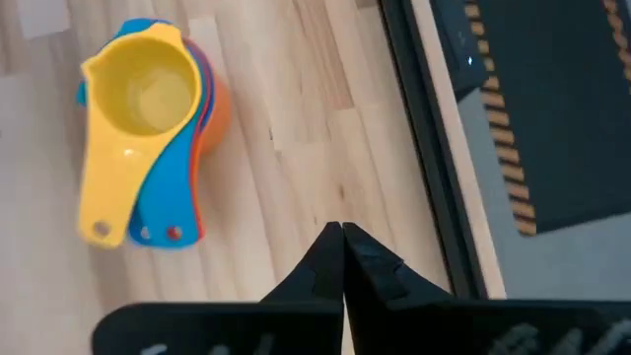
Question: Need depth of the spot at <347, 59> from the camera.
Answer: 26.0cm

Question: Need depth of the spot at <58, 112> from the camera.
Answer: 26.4cm

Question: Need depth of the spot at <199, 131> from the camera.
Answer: 19.8cm

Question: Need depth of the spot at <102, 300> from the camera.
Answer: 25.7cm

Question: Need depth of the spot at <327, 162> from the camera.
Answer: 25.7cm

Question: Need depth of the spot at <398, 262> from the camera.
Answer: 7.6cm

